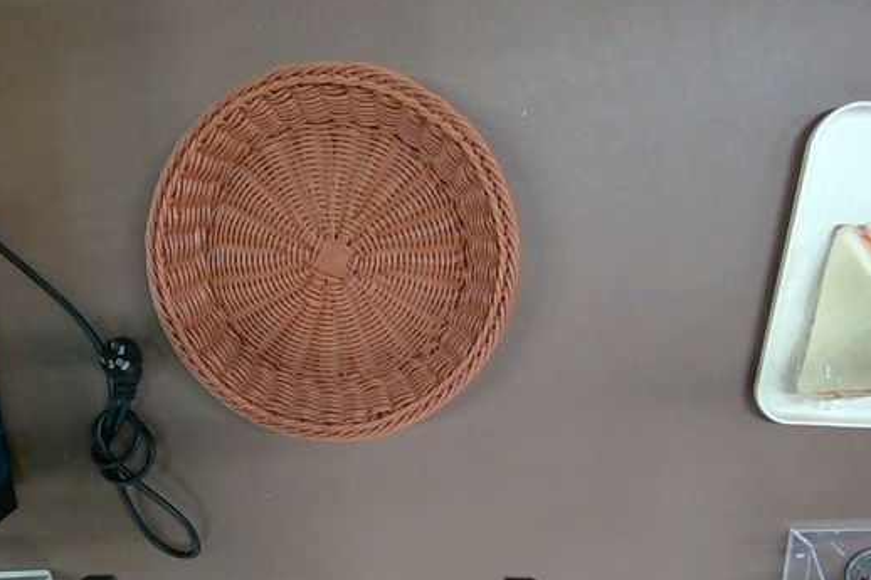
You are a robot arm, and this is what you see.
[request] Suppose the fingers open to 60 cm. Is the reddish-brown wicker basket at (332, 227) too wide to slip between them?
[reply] No.
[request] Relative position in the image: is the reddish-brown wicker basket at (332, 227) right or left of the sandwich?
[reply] Left.
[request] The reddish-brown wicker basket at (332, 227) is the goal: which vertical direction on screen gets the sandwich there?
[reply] Up.
